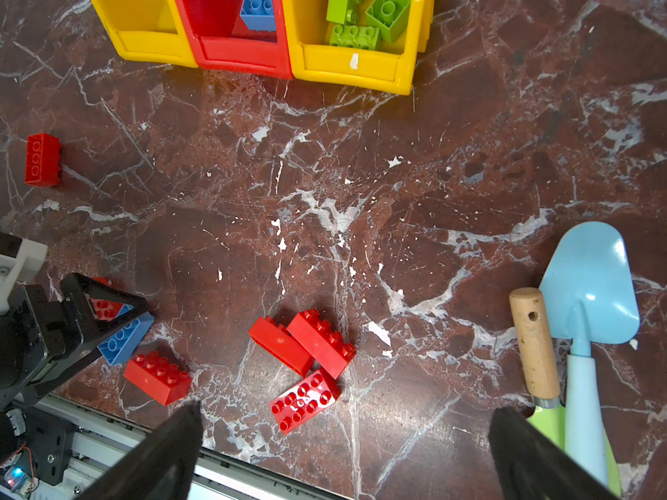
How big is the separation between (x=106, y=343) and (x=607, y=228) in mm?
508

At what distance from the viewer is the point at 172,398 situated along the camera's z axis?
0.320 metres

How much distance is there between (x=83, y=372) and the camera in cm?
39.0

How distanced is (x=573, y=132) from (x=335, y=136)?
21.6 cm

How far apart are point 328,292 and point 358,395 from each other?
0.098 meters

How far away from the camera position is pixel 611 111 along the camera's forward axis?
0.242m

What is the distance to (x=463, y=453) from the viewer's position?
25.5 centimetres

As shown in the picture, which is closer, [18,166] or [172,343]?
[172,343]

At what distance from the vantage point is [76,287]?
27.5 centimetres

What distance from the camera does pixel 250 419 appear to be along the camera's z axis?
31.6cm

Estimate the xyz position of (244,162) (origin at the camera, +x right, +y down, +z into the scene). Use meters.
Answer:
(-0.103, -0.095, 0.343)

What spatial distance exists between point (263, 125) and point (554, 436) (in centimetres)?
39.0

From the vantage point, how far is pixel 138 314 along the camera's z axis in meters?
0.325

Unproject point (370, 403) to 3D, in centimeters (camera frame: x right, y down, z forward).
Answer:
(3.6, 13.8, 28.1)

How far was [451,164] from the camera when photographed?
0.277 m

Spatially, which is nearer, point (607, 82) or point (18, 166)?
point (607, 82)

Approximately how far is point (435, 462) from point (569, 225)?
0.744 feet

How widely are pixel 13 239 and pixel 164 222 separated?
5.09 inches

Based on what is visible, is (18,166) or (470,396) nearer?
(470,396)

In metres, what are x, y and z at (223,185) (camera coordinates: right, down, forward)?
(-0.128, -0.070, 0.349)

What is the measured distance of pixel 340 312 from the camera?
0.974 ft

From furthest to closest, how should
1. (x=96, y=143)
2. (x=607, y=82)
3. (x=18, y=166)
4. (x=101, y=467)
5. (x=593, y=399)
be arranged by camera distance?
1. (x=18, y=166)
2. (x=96, y=143)
3. (x=101, y=467)
4. (x=607, y=82)
5. (x=593, y=399)

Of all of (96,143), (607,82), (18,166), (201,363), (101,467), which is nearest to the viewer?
(607,82)
